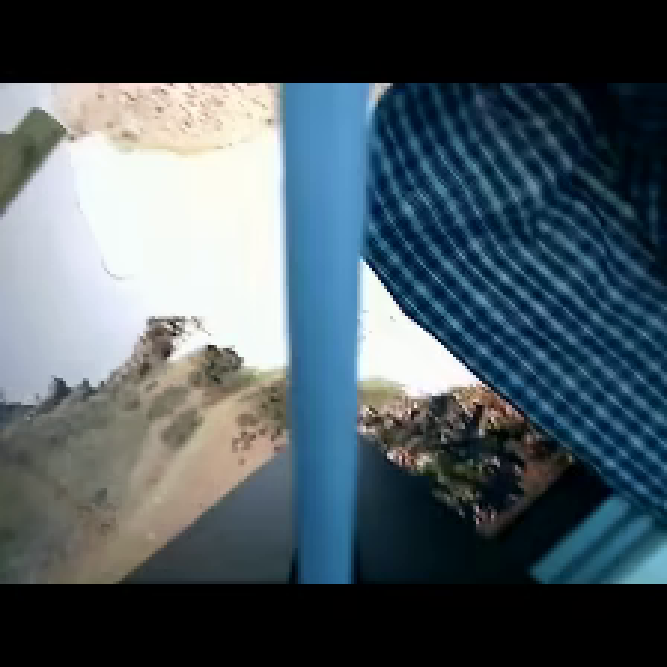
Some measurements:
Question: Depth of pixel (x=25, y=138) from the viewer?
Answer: Approx. 410 millimeters.

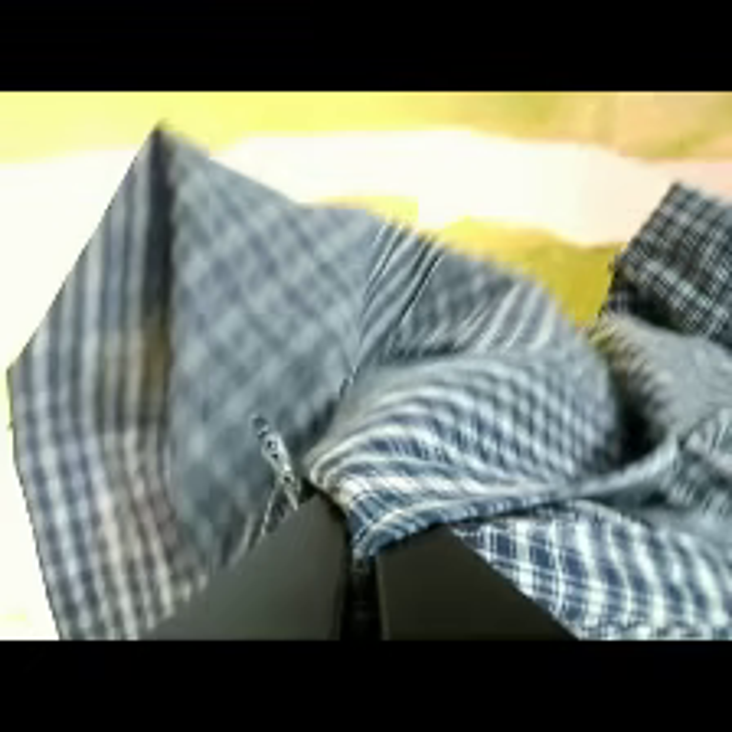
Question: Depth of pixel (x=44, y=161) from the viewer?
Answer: Approx. 352 millimeters.

